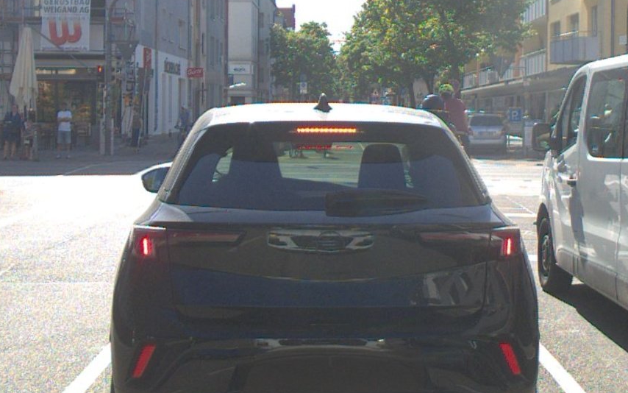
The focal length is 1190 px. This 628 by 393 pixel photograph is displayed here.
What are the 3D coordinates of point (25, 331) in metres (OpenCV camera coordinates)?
(-2.01, 0.89, 8.46)

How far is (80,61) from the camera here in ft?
153

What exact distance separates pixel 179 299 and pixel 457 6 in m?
48.8

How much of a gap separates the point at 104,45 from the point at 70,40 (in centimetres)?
160

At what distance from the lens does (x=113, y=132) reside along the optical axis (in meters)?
40.9

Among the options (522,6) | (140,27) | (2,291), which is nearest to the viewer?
(2,291)

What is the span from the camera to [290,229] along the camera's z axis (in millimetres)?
4544

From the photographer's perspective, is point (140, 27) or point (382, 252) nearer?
point (382, 252)

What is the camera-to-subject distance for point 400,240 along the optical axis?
453 centimetres

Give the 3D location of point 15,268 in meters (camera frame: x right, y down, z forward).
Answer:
(-2.88, 0.66, 11.69)

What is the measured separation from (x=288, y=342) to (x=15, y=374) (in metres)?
3.17

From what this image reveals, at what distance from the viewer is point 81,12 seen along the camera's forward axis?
4425cm

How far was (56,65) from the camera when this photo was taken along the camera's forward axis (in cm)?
4681

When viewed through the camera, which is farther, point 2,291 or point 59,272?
point 59,272

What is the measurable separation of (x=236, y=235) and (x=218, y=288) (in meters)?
0.20

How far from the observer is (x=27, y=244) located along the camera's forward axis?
1378 cm

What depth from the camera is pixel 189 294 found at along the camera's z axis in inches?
178

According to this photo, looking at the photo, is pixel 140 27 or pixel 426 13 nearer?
pixel 140 27

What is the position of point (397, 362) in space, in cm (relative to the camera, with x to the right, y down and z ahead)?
(31, 59, 447)

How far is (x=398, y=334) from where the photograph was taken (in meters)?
4.51

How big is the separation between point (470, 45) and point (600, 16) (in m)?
10.3

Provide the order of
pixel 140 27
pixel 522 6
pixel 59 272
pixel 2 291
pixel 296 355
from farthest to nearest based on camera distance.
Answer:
pixel 522 6, pixel 140 27, pixel 59 272, pixel 2 291, pixel 296 355

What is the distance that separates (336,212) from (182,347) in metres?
0.77
